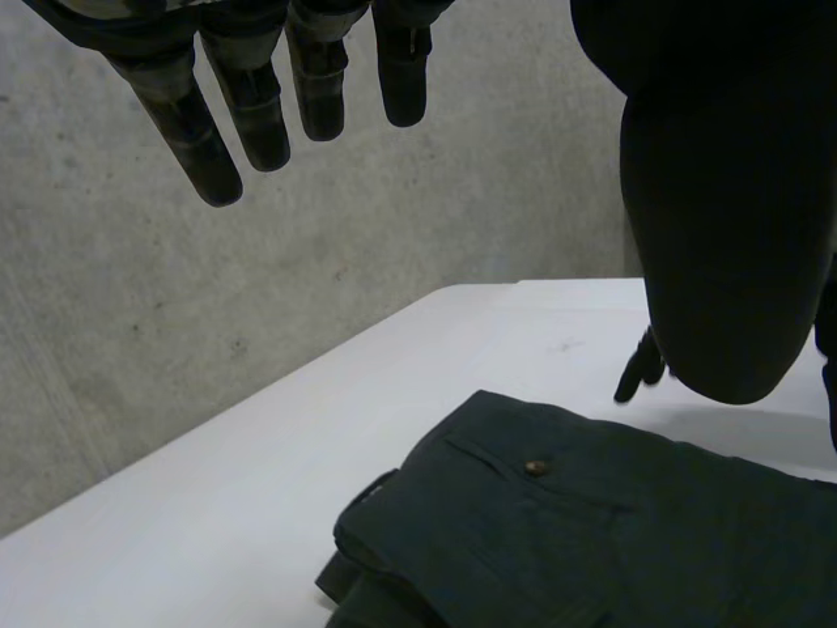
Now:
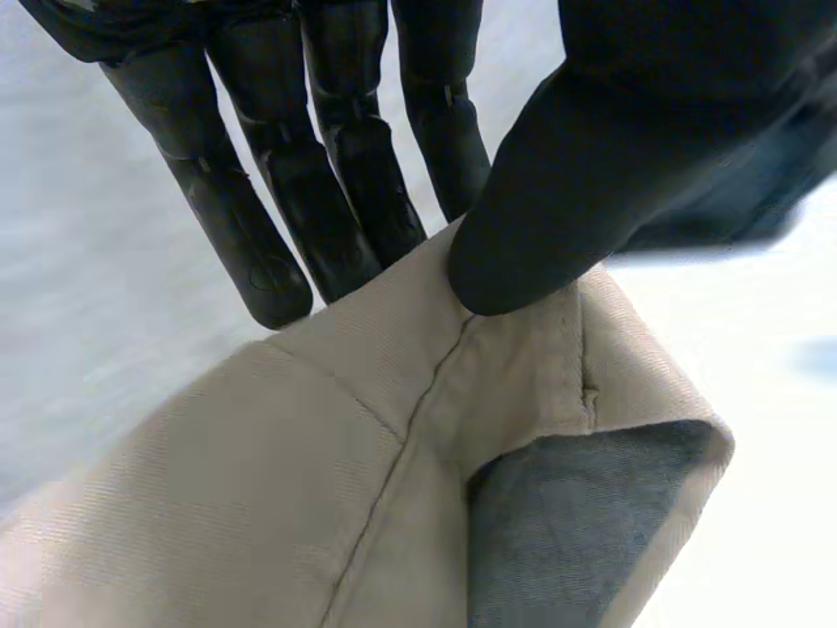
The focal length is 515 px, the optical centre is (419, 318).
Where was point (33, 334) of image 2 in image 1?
out of view
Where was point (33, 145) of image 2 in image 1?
out of view
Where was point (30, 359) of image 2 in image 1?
out of view
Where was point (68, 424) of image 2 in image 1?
out of view
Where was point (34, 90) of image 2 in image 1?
out of view
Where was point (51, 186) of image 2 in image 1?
out of view
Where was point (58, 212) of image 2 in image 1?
out of view
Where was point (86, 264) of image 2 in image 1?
out of view
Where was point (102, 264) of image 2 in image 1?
out of view
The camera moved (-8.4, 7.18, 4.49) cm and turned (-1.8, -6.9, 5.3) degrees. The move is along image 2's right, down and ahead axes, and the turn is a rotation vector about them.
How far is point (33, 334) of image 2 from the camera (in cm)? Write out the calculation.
In image 1: out of view, so can't triangulate
Depth by eye ≈ 47.8 cm
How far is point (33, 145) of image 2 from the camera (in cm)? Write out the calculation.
In image 1: out of view, so can't triangulate
Depth by eye ≈ 47.9 cm
